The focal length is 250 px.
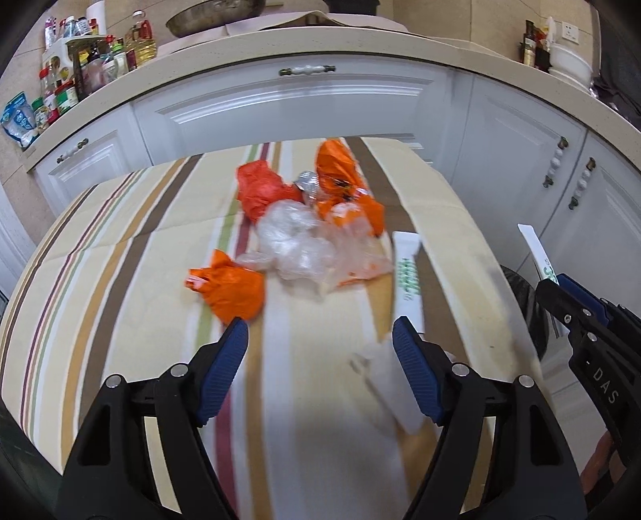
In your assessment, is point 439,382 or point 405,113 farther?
point 405,113

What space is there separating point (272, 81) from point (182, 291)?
46.4 centimetres

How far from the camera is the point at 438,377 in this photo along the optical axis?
0.07 m

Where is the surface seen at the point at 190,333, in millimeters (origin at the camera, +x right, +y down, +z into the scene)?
(-99, 57, 162)

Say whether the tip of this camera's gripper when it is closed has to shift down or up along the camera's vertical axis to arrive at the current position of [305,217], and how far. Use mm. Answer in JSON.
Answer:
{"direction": "up", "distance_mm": 66}

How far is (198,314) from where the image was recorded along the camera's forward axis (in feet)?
0.57

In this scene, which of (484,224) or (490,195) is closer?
(490,195)

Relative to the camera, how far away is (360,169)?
12.27 inches

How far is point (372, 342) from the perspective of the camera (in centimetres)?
15.5

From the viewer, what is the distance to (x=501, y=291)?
173 millimetres

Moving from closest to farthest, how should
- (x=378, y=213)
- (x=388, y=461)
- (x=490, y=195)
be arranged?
(x=388, y=461)
(x=378, y=213)
(x=490, y=195)

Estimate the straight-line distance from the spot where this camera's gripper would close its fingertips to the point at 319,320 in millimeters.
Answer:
39

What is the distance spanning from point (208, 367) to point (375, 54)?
621mm

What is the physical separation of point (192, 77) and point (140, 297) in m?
0.45

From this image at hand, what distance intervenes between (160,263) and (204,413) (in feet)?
0.66

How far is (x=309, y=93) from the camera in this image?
18.18 inches

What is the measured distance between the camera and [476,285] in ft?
0.59

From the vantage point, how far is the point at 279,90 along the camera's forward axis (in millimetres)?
439

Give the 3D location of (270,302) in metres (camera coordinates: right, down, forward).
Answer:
(-0.038, 0.032, 0.180)

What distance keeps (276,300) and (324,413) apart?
0.09 m

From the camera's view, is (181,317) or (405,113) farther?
(405,113)

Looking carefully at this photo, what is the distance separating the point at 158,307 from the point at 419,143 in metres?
0.73

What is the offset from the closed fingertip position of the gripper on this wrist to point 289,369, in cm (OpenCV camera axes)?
(-2.0, 3.6, 1.4)

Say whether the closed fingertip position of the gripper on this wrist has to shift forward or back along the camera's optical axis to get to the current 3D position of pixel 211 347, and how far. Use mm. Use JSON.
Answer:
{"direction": "back", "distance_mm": 43}

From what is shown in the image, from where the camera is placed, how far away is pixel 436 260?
20.0 cm

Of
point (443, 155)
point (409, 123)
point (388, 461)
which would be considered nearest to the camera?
point (388, 461)

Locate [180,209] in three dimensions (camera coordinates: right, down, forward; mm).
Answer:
(-178, -62, 273)
